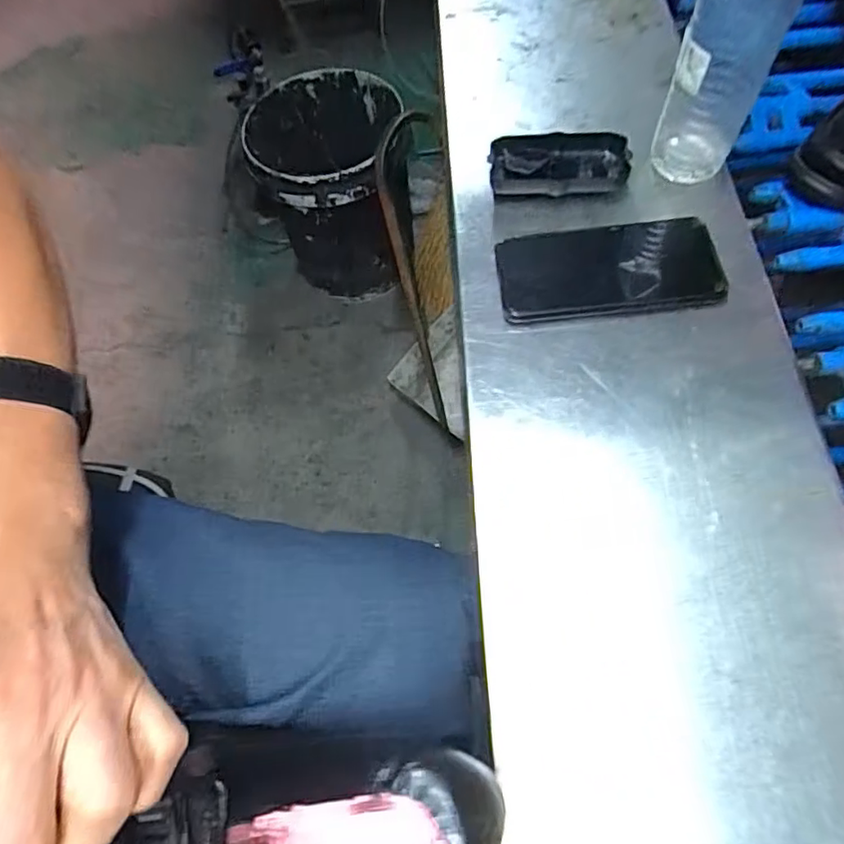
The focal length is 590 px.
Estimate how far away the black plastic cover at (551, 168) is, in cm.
49.1
